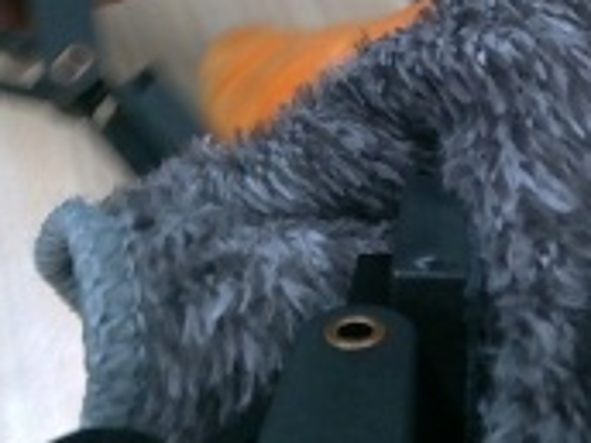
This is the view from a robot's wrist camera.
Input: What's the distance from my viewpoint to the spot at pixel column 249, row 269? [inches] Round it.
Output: 4 inches
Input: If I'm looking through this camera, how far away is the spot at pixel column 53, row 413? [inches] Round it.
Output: 8 inches
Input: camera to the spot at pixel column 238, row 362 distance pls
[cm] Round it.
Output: 9 centimetres
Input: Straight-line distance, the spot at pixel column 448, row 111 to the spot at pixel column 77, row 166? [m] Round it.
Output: 0.18 metres
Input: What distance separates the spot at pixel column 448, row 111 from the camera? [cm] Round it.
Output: 9 centimetres
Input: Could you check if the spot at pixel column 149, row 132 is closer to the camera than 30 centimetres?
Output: yes
